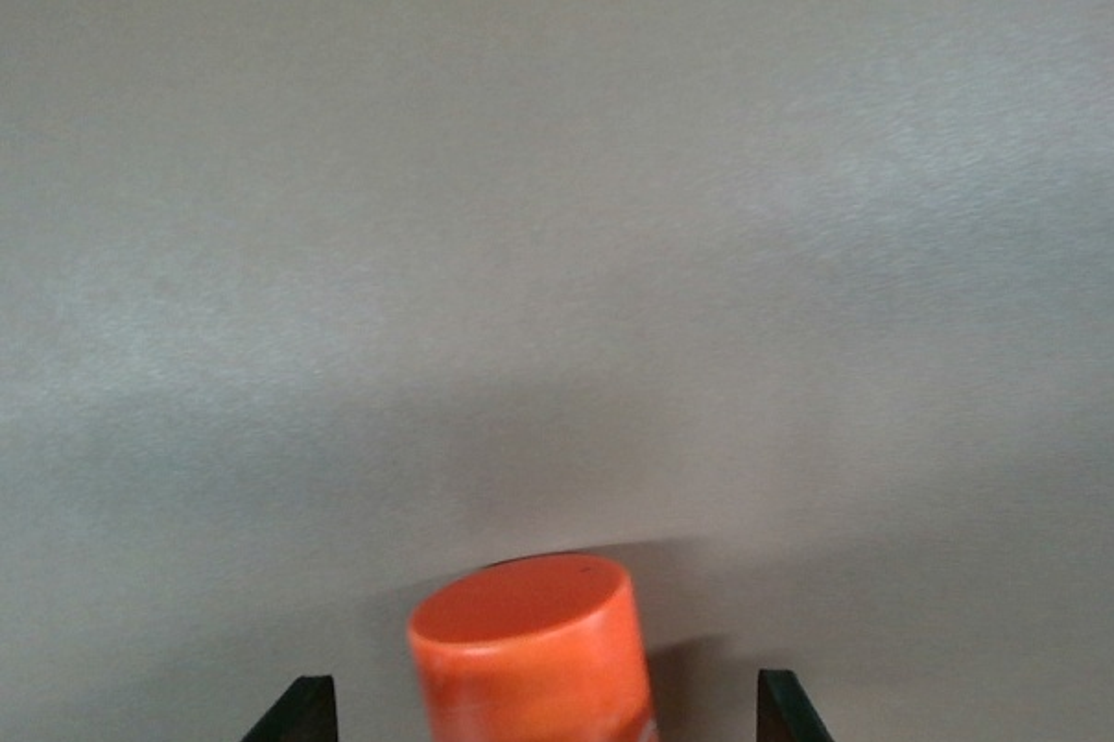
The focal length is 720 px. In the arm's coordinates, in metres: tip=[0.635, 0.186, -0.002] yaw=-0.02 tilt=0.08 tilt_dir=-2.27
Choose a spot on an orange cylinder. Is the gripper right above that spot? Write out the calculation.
Orange cylinder: at (526, 646)
Where the gripper would land: (551, 690)
Offset right in the image ≈ -0.001 m
Offset up in the image ≈ 0.027 m
Image right, in the arm's axes = (cos(yaw), sin(yaw)) = (cos(-0.02), sin(-0.02)) = (1.000, -0.020)
Image up, in the arm's axes = (-sin(yaw), cos(yaw)) = (0.020, 1.000)
Move = offset right * image right + offset up * image up = -0.001 * (1.000, -0.020) + 0.027 * (0.020, 1.000) = (0.000, 0.027) m
New position = tip + move = (0.635, 0.186) + (0.000, 0.027) = (0.635, 0.213) m
Length of the move = sqrt(0.000^2 + 0.027^2) = 0.027 m
Lined up (within 0.02 m)? 0.027 >= 0.02, so no
